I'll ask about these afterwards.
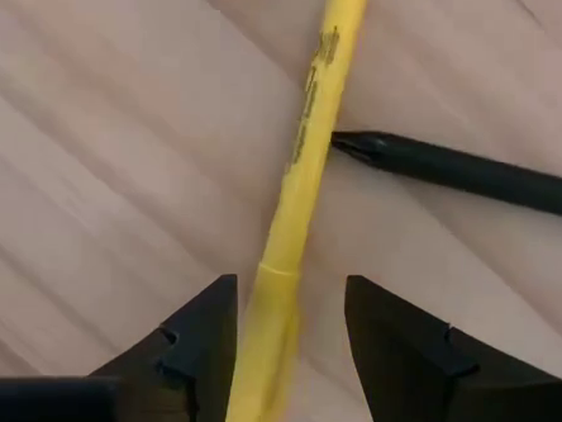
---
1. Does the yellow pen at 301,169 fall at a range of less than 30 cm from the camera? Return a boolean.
True
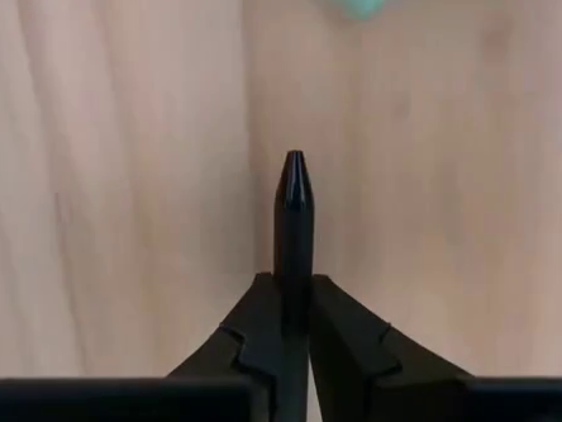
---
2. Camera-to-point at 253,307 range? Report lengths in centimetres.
8.3
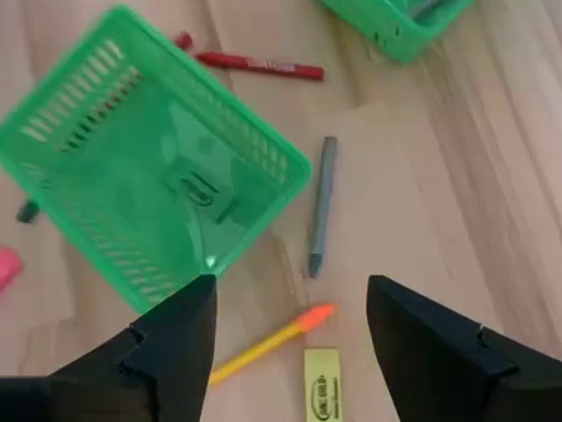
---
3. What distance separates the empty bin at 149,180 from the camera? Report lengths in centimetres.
26.7
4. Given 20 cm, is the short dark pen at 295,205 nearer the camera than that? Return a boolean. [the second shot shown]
True
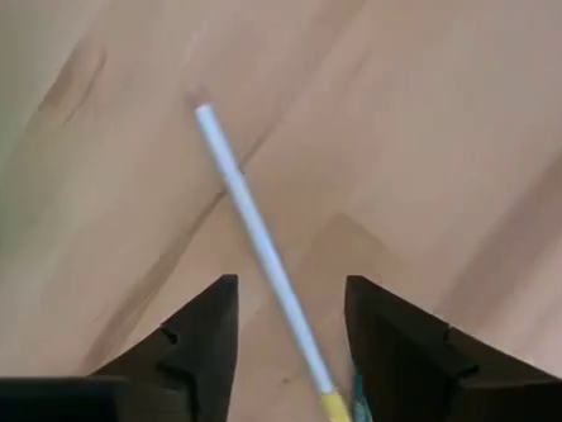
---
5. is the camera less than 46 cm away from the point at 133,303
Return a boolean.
True
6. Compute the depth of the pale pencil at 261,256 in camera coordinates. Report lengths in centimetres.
19.3
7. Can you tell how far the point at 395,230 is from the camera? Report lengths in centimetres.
19.7
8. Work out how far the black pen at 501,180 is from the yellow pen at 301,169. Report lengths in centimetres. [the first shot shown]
5.4
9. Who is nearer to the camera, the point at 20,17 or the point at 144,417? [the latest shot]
point at 144,417
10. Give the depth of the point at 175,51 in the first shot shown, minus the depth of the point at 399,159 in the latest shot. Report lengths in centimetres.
-8.0
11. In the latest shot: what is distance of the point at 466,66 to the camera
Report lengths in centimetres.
18.8
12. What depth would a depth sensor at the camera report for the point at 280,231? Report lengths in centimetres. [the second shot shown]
10.0
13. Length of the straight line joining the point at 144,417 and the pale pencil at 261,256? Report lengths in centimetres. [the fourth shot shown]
15.4
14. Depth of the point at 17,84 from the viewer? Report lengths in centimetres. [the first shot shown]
11.3
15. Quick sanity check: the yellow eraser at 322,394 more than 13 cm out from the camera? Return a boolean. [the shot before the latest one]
True
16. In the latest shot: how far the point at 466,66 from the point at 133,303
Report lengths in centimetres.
18.9
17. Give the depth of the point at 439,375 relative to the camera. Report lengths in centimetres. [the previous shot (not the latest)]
7.4
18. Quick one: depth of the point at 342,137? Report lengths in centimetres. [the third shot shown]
26.7
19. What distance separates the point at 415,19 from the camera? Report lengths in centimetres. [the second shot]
11.4
